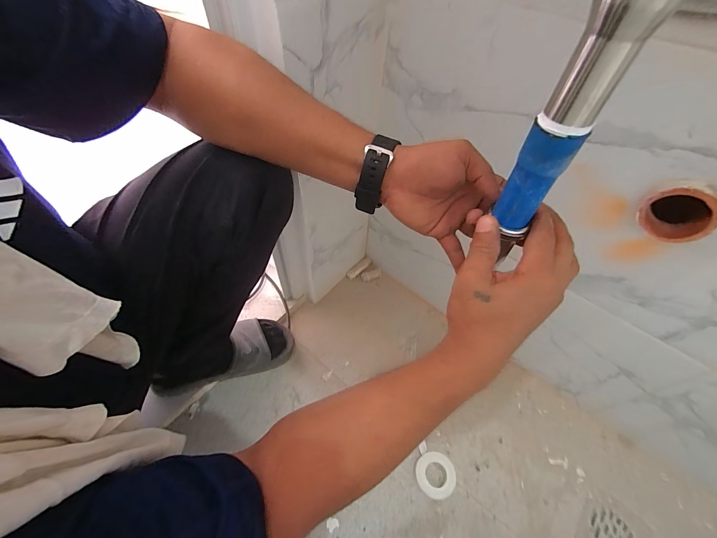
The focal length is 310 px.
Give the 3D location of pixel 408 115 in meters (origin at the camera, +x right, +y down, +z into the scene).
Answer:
(0.078, -0.237, 0.478)

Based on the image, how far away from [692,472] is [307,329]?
73.2 centimetres

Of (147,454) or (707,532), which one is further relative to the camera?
(707,532)

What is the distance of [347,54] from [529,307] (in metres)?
0.371

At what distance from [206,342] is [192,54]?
392 mm

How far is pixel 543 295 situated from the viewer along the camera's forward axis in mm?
239

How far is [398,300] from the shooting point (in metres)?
0.749

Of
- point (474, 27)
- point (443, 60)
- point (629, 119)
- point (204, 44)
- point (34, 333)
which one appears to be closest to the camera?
point (34, 333)

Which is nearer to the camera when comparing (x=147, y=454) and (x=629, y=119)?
(x=147, y=454)

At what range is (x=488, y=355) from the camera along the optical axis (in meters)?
0.251

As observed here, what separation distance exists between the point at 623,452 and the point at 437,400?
0.561 meters

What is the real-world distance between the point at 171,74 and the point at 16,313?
21.7 centimetres

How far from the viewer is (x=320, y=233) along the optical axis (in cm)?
57.7

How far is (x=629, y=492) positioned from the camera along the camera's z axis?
534 mm

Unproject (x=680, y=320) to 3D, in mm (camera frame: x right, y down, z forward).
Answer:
(413, 67, 397)

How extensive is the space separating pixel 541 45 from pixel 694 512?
0.757 metres

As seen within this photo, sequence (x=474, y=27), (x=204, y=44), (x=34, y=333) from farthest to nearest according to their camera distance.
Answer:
(x=474, y=27) → (x=204, y=44) → (x=34, y=333)

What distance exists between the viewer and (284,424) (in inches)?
11.85

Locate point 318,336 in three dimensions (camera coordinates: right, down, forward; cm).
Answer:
(-8.8, 15.1, 69.0)

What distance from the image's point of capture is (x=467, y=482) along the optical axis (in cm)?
53.9

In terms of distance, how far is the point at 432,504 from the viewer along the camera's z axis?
51.7 centimetres

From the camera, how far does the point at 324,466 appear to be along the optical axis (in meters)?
0.258

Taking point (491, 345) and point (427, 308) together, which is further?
point (427, 308)
